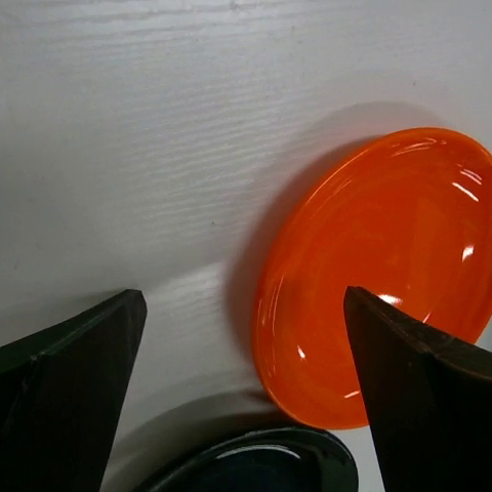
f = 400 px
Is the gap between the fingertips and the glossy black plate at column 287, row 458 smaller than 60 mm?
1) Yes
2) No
2
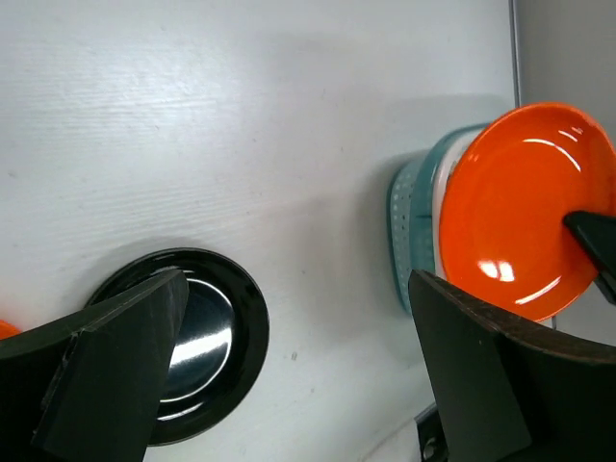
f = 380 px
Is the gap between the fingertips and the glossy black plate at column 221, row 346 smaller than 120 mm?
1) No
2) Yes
1
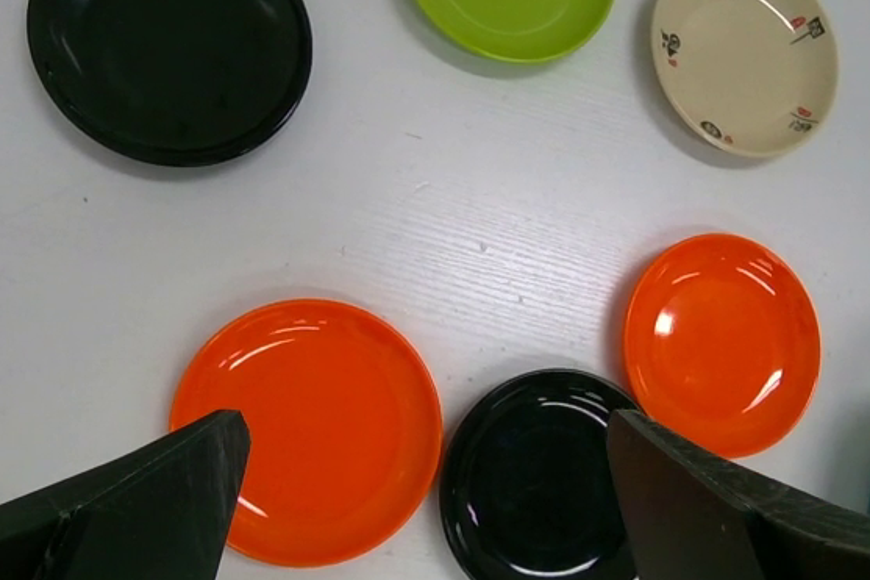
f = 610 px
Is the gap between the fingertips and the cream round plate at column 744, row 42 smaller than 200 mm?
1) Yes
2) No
2
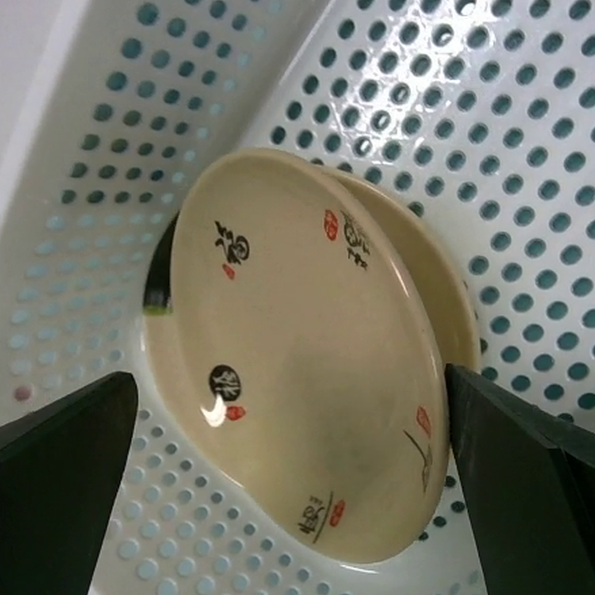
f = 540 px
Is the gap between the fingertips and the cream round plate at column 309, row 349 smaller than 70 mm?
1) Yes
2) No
1
